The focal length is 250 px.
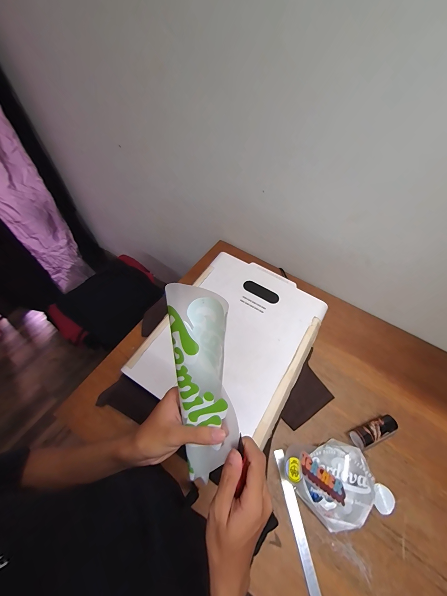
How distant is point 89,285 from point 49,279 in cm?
70.9

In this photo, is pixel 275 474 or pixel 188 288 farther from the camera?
pixel 275 474

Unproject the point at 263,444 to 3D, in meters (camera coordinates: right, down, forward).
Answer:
(0.095, 0.346, 0.587)

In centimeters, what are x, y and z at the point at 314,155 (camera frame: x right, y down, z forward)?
(28.7, -44.9, 78.1)

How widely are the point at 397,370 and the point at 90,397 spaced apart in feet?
3.34

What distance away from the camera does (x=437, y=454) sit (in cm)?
71.4

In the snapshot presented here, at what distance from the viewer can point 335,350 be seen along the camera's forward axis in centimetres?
89.8

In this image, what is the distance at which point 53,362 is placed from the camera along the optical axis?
61.62 inches

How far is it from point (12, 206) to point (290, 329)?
173.9 centimetres

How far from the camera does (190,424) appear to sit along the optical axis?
0.991 feet

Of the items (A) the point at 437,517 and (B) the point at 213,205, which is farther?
(B) the point at 213,205

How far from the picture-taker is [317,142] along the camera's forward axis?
0.75 metres

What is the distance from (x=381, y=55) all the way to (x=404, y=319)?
0.81 m

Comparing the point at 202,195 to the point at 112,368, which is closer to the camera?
the point at 112,368

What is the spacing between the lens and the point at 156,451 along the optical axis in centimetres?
29.6

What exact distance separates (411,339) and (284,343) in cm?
60.0

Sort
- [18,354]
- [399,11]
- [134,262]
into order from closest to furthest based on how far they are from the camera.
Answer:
1. [399,11]
2. [134,262]
3. [18,354]

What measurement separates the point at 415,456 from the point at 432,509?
118mm

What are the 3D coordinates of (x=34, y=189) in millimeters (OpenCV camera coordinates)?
(-1152, -663, 1508)

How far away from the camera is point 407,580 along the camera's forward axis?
58.6 centimetres

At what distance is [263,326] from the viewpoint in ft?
2.40

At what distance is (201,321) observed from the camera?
12.54 inches

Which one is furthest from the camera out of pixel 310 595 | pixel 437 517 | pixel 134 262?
pixel 134 262
